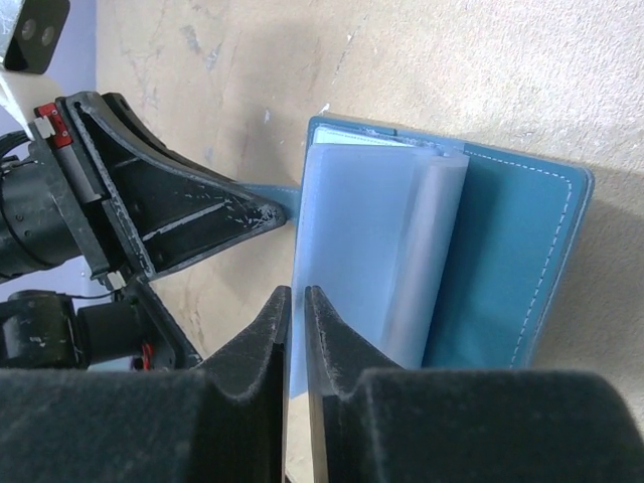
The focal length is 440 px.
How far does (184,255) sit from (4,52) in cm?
12.4

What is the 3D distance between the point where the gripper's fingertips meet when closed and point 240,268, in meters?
0.175

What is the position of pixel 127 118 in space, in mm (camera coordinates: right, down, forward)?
(-108, -68, 237)

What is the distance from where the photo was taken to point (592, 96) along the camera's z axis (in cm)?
13.9

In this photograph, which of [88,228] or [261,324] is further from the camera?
[88,228]

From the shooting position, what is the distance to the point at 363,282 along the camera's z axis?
0.147 m

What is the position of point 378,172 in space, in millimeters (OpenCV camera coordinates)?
(18, -22, 139)

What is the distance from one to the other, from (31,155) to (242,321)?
0.583ft

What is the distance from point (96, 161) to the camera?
208 millimetres

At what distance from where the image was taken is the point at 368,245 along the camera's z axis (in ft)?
0.472

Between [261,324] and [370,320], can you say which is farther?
[370,320]

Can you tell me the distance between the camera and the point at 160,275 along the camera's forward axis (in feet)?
0.761

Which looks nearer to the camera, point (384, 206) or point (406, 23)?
point (384, 206)

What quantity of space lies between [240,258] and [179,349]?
0.154m

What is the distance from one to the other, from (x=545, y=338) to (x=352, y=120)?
124 millimetres

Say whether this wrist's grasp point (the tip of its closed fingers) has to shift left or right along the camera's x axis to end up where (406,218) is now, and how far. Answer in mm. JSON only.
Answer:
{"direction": "right", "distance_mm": 35}

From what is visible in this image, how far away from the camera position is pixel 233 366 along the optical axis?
7.8 cm

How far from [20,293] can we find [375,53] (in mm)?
394

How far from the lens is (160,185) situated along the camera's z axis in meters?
0.221

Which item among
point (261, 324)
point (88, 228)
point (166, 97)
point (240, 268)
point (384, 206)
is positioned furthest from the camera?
point (166, 97)

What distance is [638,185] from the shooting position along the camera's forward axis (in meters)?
0.132

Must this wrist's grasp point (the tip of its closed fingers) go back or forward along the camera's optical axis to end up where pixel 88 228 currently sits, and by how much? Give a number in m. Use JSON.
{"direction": "forward", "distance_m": 0.060}

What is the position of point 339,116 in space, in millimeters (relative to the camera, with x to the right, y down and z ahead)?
(9, -62, 220)

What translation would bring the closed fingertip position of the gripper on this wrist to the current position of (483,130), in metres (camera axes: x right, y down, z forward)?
(0.069, -0.059, 0.017)

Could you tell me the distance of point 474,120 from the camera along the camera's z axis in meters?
0.169

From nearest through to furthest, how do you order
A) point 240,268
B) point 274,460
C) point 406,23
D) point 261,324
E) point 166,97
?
point 274,460 → point 261,324 → point 406,23 → point 240,268 → point 166,97

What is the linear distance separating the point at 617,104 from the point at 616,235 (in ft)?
0.130
